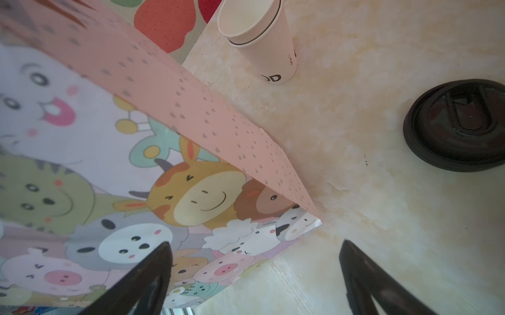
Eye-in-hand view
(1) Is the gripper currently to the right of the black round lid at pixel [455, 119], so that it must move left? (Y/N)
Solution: N
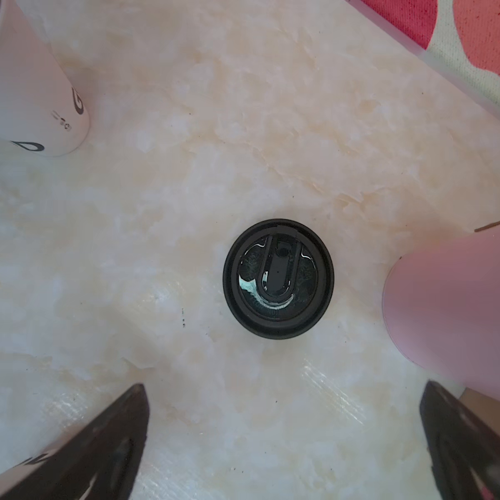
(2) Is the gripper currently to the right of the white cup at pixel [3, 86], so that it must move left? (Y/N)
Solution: Y
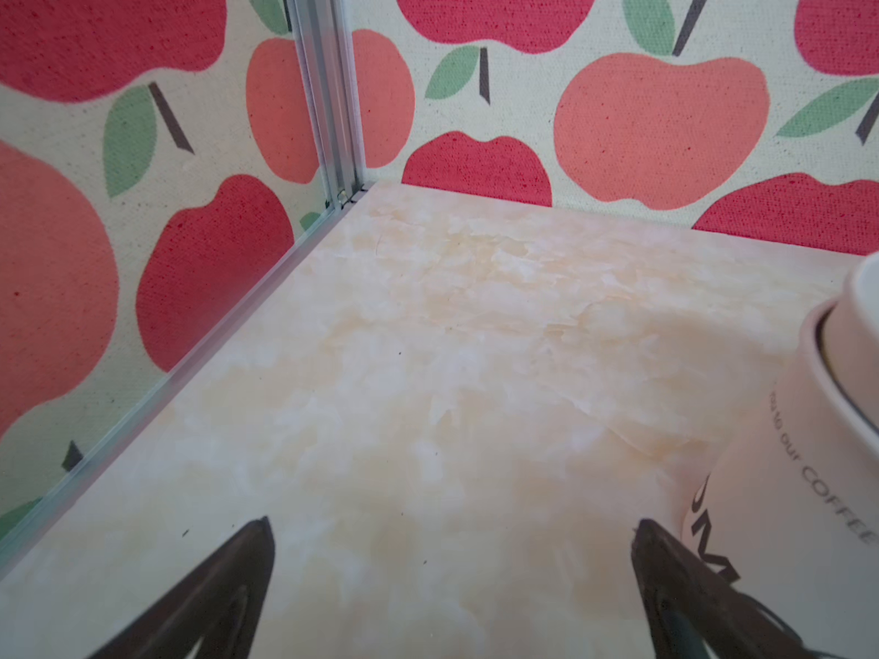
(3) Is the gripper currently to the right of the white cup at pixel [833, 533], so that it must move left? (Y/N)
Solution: N
